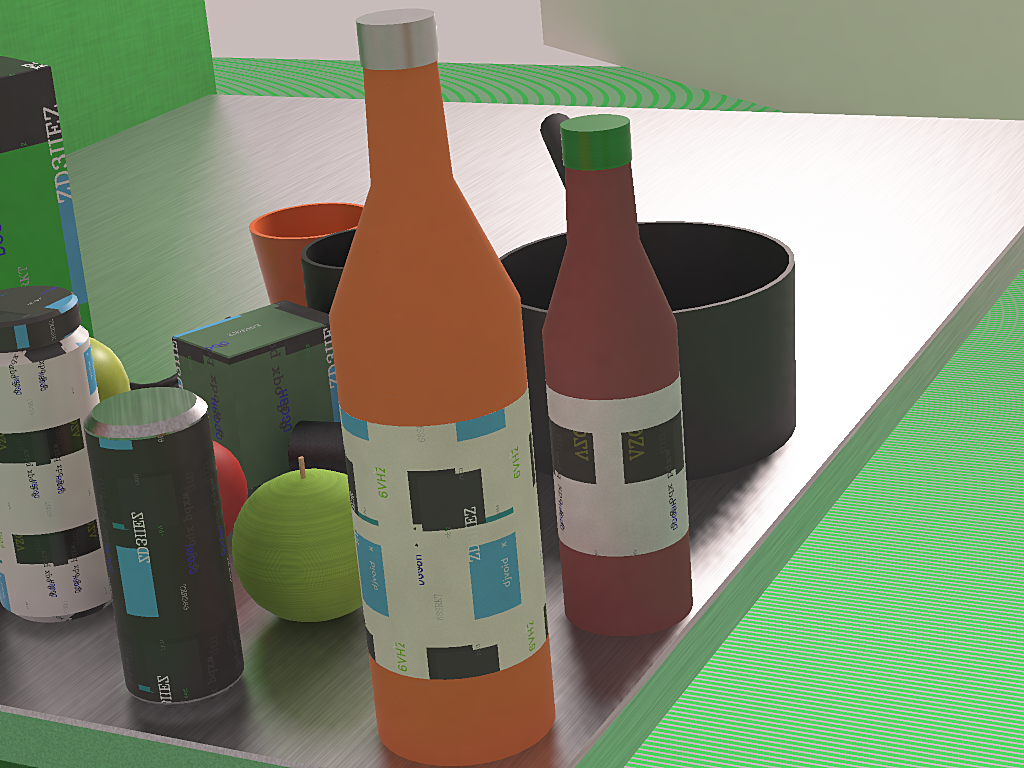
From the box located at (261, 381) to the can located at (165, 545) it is 26 cm.
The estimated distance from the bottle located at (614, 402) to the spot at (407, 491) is 13 cm.
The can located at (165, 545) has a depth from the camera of 91 cm.
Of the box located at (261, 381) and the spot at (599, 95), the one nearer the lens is the box located at (261, 381).
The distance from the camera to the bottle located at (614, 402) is 93 cm.
